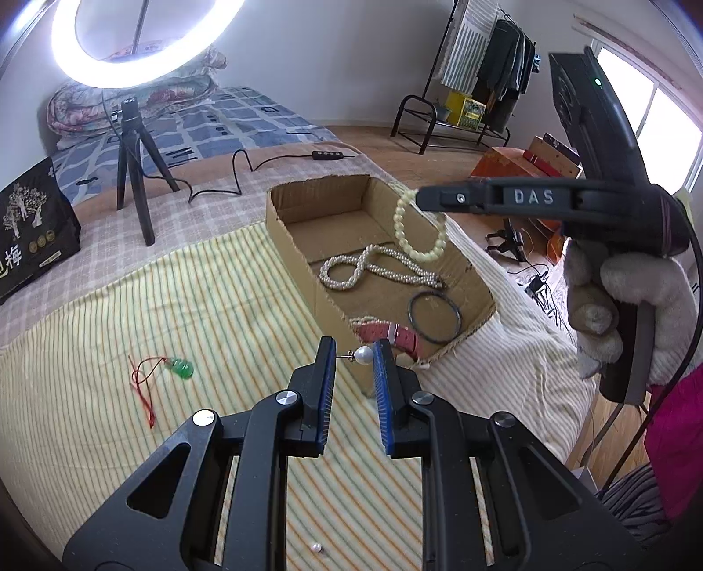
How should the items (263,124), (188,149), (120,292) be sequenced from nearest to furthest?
1. (120,292)
2. (188,149)
3. (263,124)

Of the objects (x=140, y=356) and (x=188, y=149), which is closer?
(x=140, y=356)

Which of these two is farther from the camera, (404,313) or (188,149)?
(188,149)

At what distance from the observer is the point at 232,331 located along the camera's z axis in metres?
0.24

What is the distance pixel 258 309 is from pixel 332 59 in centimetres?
177.0

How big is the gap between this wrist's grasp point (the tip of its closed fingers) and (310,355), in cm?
12.5

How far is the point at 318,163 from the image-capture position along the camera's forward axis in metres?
0.51

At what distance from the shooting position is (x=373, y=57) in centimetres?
142.3

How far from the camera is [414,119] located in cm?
197.6

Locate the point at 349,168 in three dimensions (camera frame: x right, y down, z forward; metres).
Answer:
(-0.005, -0.221, 0.523)

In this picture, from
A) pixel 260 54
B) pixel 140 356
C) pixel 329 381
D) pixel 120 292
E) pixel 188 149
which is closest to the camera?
pixel 329 381

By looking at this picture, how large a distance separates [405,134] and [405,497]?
2.21 metres

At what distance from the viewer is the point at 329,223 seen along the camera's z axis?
0.37 meters

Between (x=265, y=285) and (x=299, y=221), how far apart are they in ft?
0.38

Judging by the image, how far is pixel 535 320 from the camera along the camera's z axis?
1.156 feet

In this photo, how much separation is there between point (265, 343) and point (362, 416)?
0.364 feet

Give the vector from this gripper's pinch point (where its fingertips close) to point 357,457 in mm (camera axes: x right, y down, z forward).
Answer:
(4, 115, 59)

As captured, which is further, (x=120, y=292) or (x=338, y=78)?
(x=338, y=78)

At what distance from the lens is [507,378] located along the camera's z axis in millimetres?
268

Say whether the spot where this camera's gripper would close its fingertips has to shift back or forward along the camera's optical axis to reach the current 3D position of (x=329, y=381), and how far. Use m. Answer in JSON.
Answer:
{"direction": "back", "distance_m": 0.040}

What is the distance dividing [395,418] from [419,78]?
7.975 feet

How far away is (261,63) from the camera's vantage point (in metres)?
1.12

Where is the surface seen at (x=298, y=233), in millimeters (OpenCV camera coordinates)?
(-70, -57, 344)

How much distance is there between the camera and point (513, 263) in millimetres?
1039

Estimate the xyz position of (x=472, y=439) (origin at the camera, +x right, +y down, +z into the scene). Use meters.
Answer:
(0.034, 0.047, 0.062)

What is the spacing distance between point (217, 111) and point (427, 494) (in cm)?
105.5

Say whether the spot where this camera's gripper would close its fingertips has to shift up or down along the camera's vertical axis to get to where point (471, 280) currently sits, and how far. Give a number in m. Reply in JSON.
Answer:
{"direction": "up", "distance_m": 0.032}
